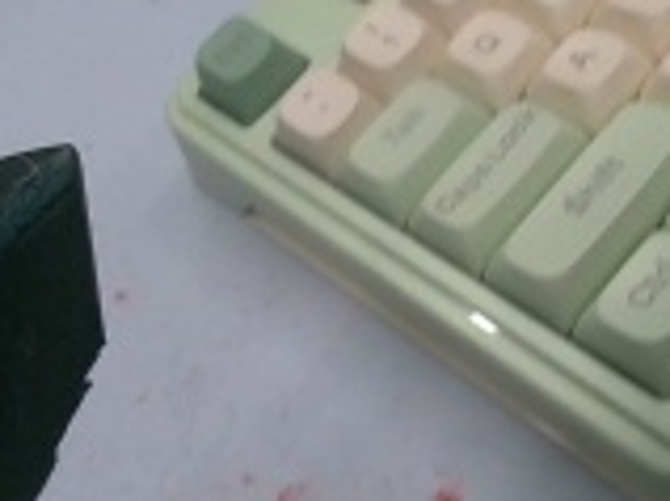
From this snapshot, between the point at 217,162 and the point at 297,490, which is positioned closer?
the point at 297,490

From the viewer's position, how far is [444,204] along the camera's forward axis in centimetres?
15.6

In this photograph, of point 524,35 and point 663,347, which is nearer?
point 663,347

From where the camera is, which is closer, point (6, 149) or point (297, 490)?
point (297, 490)

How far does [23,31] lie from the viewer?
31.5 cm

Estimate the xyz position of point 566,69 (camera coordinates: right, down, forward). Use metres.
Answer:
(0.041, -0.032, 0.161)

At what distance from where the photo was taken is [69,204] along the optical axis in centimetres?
9.9

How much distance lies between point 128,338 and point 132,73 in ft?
0.309

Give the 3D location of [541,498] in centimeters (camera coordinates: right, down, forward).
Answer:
(3.5, 4.2, 15.3)

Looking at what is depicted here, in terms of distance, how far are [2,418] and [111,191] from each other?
0.170 meters

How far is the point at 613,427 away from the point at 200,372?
9.7cm

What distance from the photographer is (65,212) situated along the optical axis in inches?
3.86

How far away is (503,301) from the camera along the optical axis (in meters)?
0.149

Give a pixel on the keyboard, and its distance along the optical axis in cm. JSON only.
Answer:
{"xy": [667, 73], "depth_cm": 15.1}

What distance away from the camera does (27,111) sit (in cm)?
28.6

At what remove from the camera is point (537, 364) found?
5.60 inches

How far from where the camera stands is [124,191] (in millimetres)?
245

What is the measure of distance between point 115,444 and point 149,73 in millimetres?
118
